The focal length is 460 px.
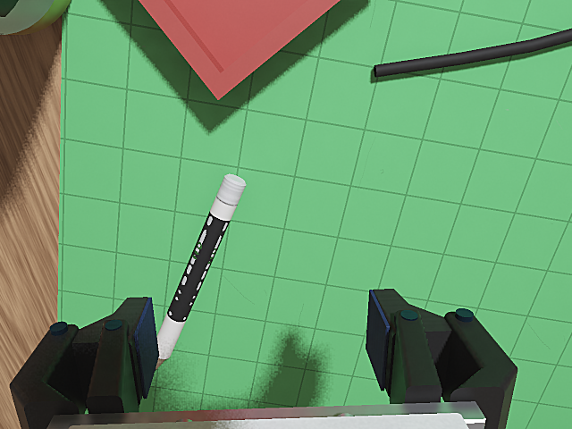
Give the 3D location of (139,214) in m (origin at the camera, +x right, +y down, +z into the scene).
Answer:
(-0.071, 0.000, 0.219)

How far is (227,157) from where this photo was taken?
21.2cm

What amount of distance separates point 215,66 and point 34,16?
0.070 metres

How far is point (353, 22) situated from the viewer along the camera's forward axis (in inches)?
7.64

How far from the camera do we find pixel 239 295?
237 mm

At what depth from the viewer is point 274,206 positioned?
0.221 metres

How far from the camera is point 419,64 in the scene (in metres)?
0.196

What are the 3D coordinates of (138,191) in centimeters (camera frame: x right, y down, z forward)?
(-7.0, -1.1, 21.5)

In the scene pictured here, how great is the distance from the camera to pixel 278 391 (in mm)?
260

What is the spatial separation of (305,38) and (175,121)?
0.219ft

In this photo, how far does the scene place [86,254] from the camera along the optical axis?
225mm

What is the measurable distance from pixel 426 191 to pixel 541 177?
0.052m

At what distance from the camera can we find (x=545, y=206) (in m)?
0.227

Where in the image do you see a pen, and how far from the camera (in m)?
[199,264], 0.218 m

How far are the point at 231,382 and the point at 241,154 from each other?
13.0cm
